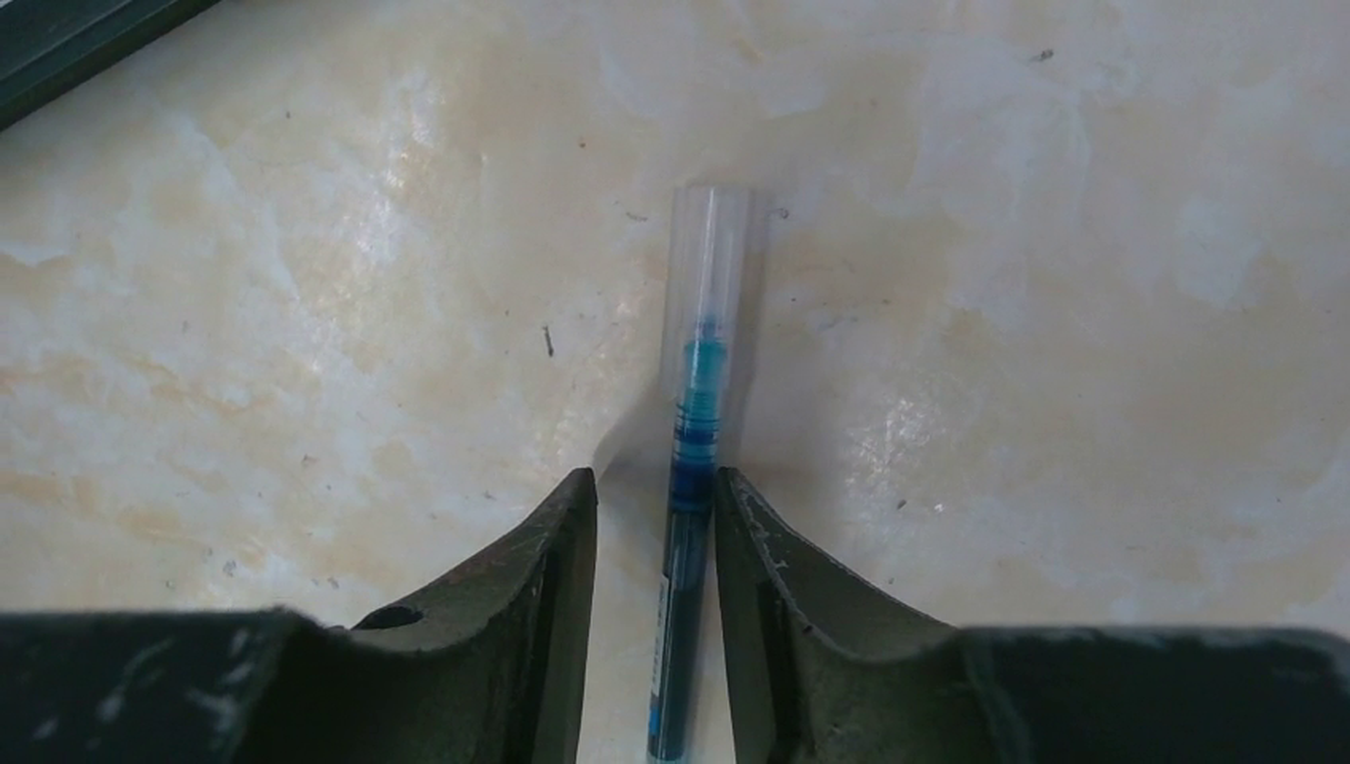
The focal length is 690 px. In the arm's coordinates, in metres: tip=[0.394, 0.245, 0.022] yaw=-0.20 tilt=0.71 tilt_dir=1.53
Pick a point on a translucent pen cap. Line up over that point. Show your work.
Translucent pen cap: pixel (710, 222)
Going straight down, the gripper lands at: (659, 475)
Gap right in the image ≈ 0.010 m
Gap up in the image ≈ 0.054 m
Image right, in the arm's axes = (cos(yaw), sin(yaw)) = (cos(-0.20), sin(-0.20)) = (0.980, -0.199)
Image up, in the arm's axes = (-sin(yaw), cos(yaw)) = (0.199, 0.980)
Move = gap right * image right + gap up * image up = 0.010 * (0.980, -0.199) + 0.054 * (0.199, 0.980) = (0.021, 0.051) m
New position = tip + move = (0.394, 0.245) + (0.021, 0.051) = (0.415, 0.296) m
Length of the move = sqrt(0.021^2 + 0.051^2) = 0.055 m
Lined up before the move (within 0.02 m)? 0.055 >= 0.02, so no
